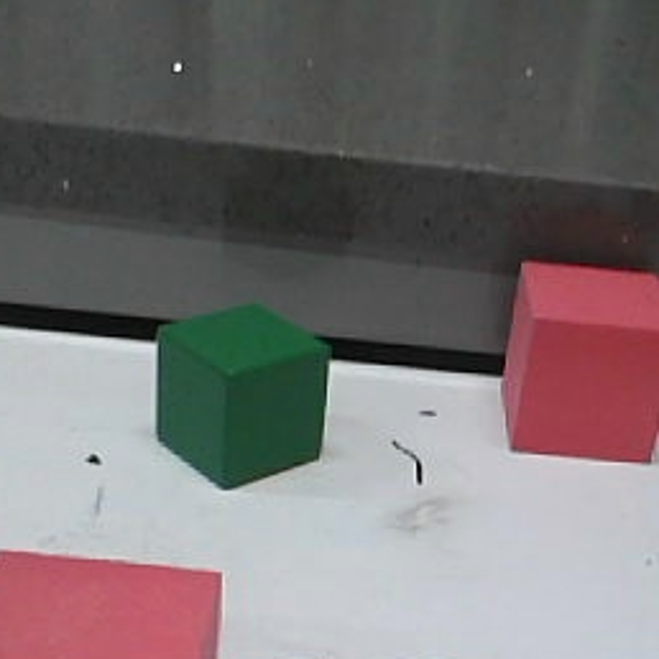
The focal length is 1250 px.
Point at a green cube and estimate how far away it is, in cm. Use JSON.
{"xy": [241, 374], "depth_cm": 45.0}
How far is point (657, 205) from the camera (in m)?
0.54
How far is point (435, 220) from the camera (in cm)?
54.6
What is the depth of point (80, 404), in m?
0.52
